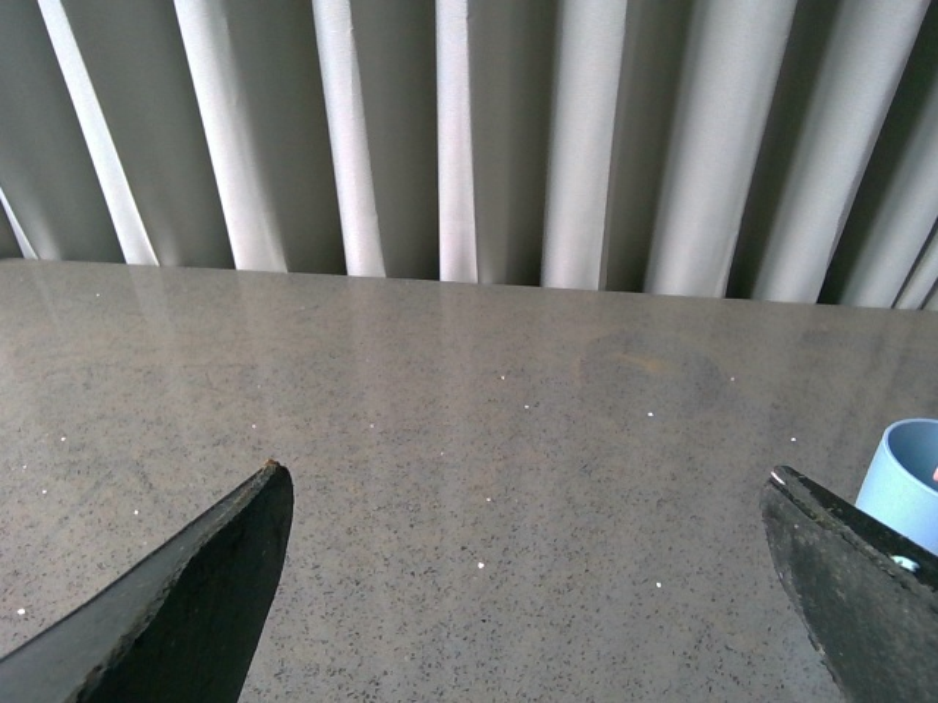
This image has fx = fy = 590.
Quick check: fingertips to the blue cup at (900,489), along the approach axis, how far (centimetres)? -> 15.6 cm
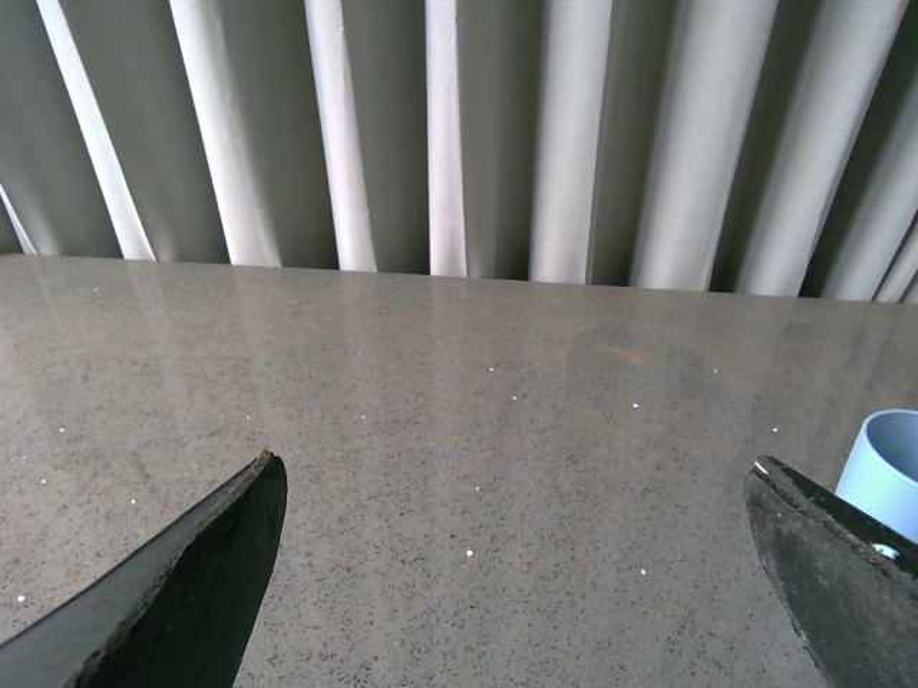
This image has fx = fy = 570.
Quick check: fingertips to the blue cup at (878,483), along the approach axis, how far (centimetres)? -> 15.6 cm
